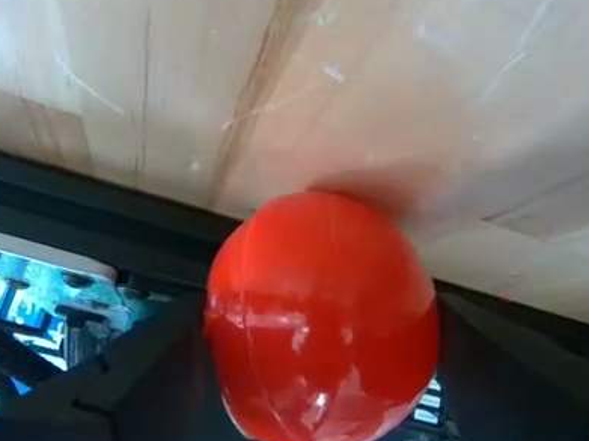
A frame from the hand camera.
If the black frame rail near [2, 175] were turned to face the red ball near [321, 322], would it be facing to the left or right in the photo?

right

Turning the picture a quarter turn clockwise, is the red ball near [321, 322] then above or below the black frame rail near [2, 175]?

below

